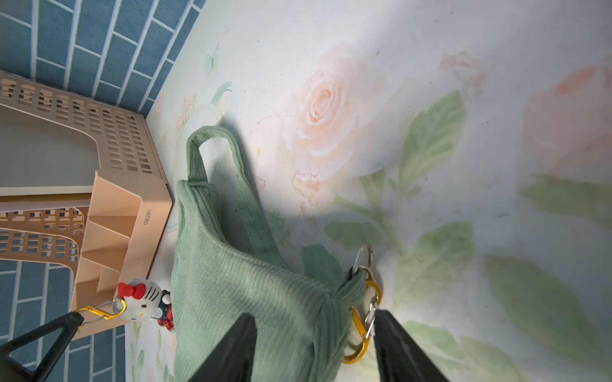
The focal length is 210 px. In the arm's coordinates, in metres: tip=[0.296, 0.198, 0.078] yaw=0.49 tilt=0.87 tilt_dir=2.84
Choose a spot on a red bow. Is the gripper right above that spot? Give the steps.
Red bow: pixel (128, 291)
Going straight down, the gripper lands at: (371, 289)
Error right in the picture ≈ -0.300 m
Error up in the picture ≈ -0.043 m
Picture right, in the arm's axes = (cos(yaw), sin(yaw)) = (cos(0.49), sin(0.49)) = (0.882, 0.471)
Picture up, in the arm's axes = (-sin(yaw), cos(yaw)) = (-0.471, 0.882)
Move = error right × picture right + error up × picture up = -0.300 × (0.882, 0.471) + (-0.043) × (-0.471, 0.882) = (-0.244, -0.179) m
New position = tip + move = (0.296, 0.198) + (-0.244, -0.179) = (0.052, 0.019) m
Distance to move = √((-0.244)² + (-0.179)²) = 0.303 m
Lined up (within 0.02 m)? 0.303 ≥ 0.02, so no
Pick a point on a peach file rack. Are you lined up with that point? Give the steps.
Peach file rack: pixel (130, 204)
Going straight down, the gripper lands at: (371, 289)
Error right in the picture ≈ -0.416 m
Error up in the picture ≈ 0.068 m
Picture right, in the arm's axes = (cos(yaw), sin(yaw)) = (cos(0.49), sin(0.49)) = (0.882, 0.471)
Picture up, in the arm's axes = (-sin(yaw), cos(yaw)) = (-0.471, 0.882)
Move = error right × picture right + error up × picture up = -0.416 × (0.882, 0.471) + 0.068 × (-0.471, 0.882) = (-0.399, -0.136) m
New position = tip + move = (0.296, 0.198) + (-0.399, -0.136) = (-0.103, 0.062) m
Distance to move = √((-0.399)² + (-0.136)²) = 0.422 m
Lined up (within 0.02 m)? 0.422 ≥ 0.02, so no
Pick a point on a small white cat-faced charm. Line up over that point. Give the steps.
Small white cat-faced charm: pixel (147, 300)
Going straight down, the gripper lands at: (371, 289)
Error right in the picture ≈ -0.297 m
Error up in the picture ≈ -0.057 m
Picture right, in the arm's axes = (cos(yaw), sin(yaw)) = (cos(0.49), sin(0.49)) = (0.882, 0.471)
Picture up, in the arm's axes = (-sin(yaw), cos(yaw)) = (-0.471, 0.882)
Move = error right × picture right + error up × picture up = -0.297 × (0.882, 0.471) + (-0.057) × (-0.471, 0.882) = (-0.235, -0.190) m
New position = tip + move = (0.296, 0.198) + (-0.235, -0.190) = (0.061, 0.008) m
Distance to move = √((-0.235)² + (-0.190)²) = 0.302 m
Already lined up (within 0.02 m)? 0.302 ≥ 0.02, so no
